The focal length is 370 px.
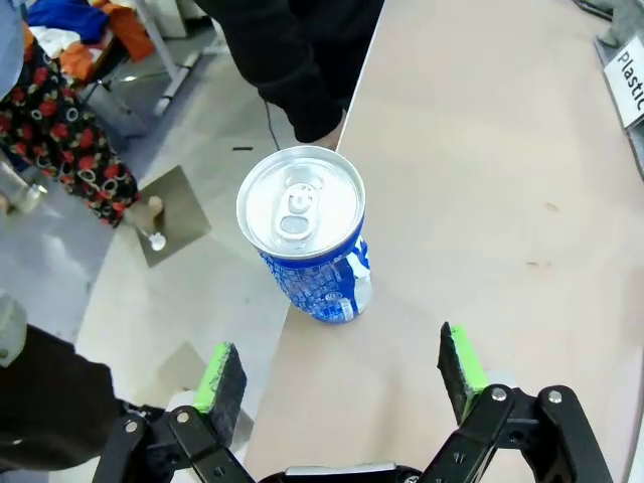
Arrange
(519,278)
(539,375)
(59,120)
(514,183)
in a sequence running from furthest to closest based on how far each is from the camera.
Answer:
(59,120) > (514,183) > (519,278) > (539,375)

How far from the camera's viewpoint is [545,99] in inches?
12.19

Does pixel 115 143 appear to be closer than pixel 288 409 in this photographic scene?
No

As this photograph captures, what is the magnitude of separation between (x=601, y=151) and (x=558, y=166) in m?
0.067

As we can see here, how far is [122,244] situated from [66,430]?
102.9 centimetres

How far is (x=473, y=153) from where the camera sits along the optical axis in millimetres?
289

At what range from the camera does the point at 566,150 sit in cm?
28.1

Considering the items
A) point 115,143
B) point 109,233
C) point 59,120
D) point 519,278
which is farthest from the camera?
point 115,143

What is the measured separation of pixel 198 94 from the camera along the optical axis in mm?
1648

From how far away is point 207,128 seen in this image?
5.001 ft

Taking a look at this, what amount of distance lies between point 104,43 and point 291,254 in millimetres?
1721

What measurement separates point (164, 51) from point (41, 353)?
1557 millimetres

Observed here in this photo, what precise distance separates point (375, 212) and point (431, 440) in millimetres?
167

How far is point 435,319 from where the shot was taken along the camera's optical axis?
23.6cm

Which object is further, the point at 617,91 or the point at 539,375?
the point at 617,91

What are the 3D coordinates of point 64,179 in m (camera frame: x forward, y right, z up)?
(0.922, -0.805, 0.211)

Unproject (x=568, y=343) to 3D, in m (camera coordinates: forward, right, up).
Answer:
(0.215, 0.175, -0.069)

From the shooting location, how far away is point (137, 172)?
146.0cm

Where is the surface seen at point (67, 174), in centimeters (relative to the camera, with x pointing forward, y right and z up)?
(90.3, -77.7, 22.2)

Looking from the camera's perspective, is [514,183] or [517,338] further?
[514,183]

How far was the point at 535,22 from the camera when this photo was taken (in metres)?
0.372

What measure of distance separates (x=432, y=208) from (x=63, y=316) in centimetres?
150.2

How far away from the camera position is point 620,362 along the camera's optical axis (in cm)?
20.0
